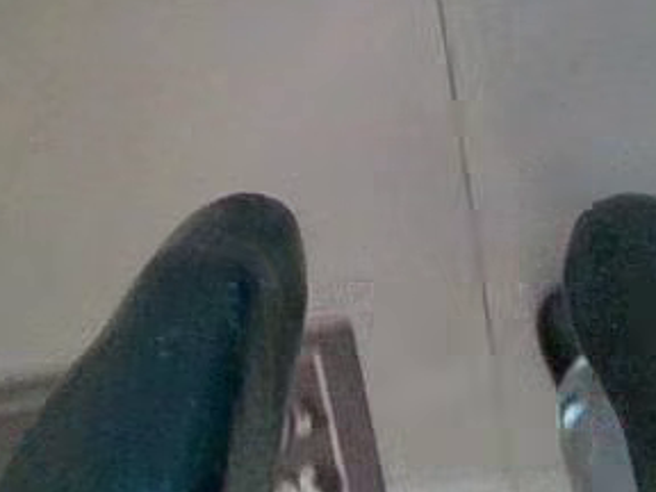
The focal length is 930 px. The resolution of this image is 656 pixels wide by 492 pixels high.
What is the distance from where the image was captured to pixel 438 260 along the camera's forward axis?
0.64 m

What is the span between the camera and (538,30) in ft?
2.00

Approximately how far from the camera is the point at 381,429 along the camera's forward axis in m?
0.67

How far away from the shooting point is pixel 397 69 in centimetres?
62.8

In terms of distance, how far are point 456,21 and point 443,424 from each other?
0.28 meters

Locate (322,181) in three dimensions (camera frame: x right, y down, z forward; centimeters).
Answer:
(-0.4, -4.6, 64.7)

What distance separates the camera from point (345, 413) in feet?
2.19

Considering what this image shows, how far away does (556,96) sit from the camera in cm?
61.0

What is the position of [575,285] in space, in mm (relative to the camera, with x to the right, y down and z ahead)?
(27, 4, 100)

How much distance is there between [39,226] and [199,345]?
655 millimetres

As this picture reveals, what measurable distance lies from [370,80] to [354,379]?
0.21 m

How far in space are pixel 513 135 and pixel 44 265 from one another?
1.158ft

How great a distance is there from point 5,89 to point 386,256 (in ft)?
1.00

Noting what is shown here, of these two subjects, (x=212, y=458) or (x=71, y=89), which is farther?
(x=71, y=89)

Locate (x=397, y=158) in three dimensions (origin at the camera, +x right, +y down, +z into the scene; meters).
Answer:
(0.048, -0.061, 0.635)

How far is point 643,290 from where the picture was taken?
81mm

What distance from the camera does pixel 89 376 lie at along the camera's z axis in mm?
67

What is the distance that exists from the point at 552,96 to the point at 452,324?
0.561ft

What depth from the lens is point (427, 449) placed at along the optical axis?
0.66 m
